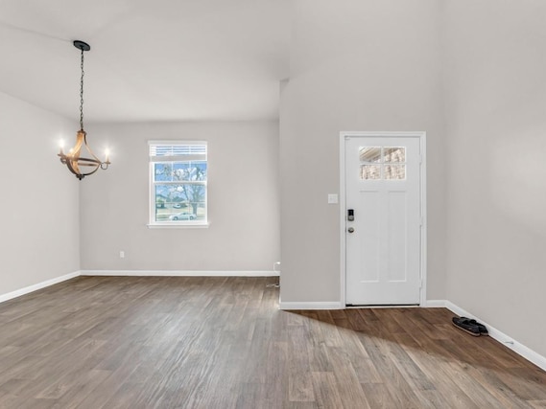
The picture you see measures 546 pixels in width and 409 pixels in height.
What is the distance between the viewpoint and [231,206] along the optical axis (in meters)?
5.40

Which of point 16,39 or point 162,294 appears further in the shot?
point 162,294

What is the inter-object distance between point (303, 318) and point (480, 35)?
3.32 metres

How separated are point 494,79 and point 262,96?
8.62 ft

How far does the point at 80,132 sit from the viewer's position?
3052 mm

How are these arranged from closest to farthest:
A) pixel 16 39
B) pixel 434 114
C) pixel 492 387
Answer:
1. pixel 492 387
2. pixel 16 39
3. pixel 434 114

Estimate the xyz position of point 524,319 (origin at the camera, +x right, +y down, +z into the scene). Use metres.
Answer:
(1.99, 0.91, 2.40)

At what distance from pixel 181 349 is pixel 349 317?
173 cm

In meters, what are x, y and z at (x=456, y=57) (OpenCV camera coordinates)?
(2.00, -1.60, 3.33)

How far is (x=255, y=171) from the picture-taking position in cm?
538

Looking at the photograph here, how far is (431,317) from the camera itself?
3261 mm

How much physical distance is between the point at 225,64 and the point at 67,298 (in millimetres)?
3588

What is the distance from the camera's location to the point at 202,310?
358 cm

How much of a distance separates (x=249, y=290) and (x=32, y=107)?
405 cm

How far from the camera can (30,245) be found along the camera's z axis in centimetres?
448

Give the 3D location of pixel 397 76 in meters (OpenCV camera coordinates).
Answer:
(1.46, -1.50, 3.58)

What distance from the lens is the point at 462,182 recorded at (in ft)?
10.7

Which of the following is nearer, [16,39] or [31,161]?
[16,39]

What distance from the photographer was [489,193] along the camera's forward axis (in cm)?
283

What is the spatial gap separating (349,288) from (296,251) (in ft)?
2.52

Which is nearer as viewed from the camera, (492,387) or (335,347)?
(492,387)

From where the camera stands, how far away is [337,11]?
353 centimetres

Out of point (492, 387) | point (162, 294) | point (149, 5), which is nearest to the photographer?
point (492, 387)
